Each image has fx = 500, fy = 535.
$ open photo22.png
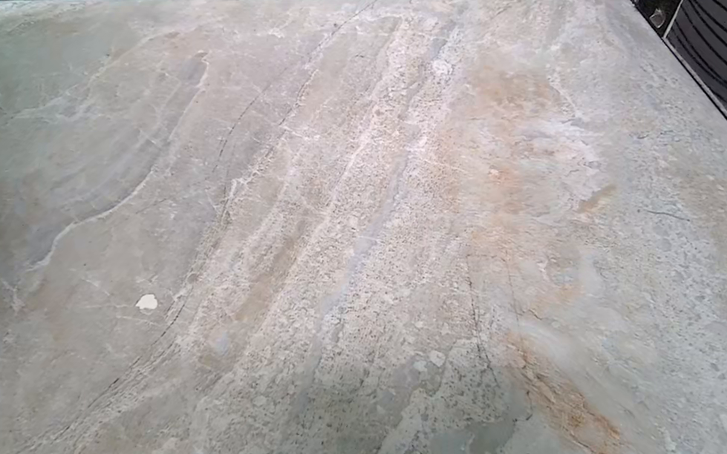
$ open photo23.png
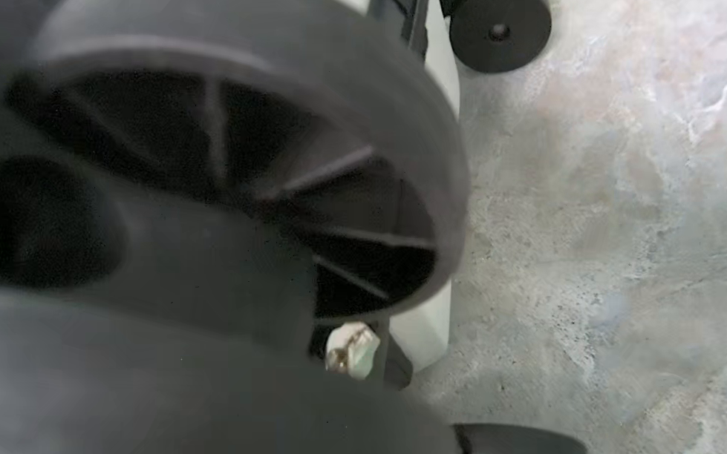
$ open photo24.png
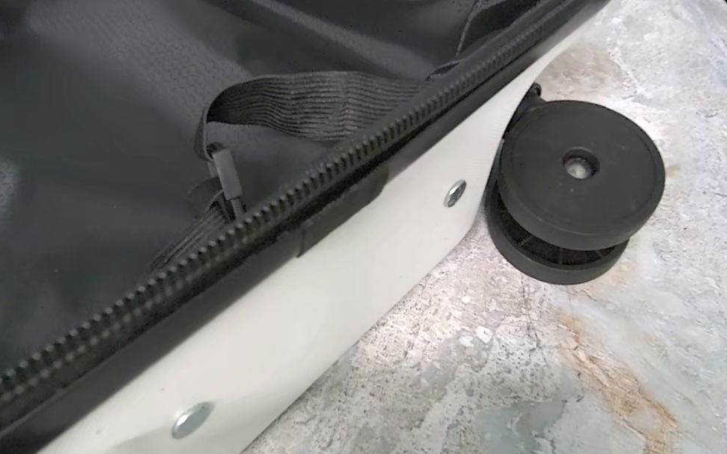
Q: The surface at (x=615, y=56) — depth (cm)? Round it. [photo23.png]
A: 30
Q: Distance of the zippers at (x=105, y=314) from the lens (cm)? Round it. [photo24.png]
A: 9
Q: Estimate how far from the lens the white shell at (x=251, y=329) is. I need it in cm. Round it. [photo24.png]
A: 13
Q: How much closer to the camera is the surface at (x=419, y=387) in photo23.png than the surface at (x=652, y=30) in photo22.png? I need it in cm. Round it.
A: 13
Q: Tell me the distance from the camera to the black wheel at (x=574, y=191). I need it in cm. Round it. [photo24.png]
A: 20
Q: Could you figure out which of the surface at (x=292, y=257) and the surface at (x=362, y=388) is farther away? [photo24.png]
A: surface at (x=362, y=388)
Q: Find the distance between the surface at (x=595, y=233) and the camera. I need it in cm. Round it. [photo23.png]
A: 25
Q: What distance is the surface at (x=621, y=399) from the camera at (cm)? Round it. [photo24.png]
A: 19
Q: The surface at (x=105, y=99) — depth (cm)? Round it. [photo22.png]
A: 28
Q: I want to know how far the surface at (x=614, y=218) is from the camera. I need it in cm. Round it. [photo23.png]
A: 25
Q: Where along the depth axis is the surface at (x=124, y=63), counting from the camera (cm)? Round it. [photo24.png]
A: 25
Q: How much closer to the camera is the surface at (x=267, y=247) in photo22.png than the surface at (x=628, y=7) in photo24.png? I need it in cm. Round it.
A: 12
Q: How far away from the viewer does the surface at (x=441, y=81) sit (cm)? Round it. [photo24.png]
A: 13
